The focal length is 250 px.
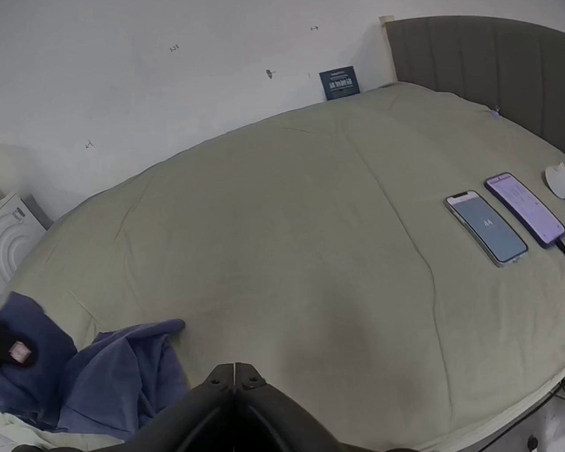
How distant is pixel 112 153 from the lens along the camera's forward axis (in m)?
1.09

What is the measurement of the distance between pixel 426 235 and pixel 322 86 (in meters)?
1.03

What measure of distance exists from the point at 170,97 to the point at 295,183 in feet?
2.96

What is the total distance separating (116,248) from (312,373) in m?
0.54

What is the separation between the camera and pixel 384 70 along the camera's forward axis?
1066 millimetres

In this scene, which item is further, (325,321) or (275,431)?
(325,321)

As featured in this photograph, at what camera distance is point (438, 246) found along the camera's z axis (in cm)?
29.7

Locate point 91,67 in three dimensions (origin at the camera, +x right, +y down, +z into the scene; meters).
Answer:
(-0.855, -0.822, 0.815)

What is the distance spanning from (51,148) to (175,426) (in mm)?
1639

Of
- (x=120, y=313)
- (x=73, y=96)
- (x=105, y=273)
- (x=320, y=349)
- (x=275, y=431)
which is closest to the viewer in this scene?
(x=275, y=431)

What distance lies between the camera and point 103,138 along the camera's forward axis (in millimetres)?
1030

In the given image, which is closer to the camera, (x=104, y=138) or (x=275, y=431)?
(x=275, y=431)

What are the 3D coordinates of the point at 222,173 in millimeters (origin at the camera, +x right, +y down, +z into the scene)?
(-160, -147, 664)

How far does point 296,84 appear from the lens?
1.07 meters

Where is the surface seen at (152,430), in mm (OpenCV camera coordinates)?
(-34, 57, 47)

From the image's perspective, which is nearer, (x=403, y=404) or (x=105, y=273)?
(x=403, y=404)

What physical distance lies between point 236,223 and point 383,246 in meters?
0.26

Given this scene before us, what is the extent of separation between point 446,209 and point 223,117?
1050 mm

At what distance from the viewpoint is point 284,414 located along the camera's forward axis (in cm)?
6.2

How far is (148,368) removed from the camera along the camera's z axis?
23.1 cm

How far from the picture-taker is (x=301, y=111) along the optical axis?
96.4 centimetres

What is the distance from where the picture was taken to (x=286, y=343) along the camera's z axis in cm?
25.2

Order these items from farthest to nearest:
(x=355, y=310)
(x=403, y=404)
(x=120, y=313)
(x=120, y=313) > (x=355, y=310) > (x=403, y=404)
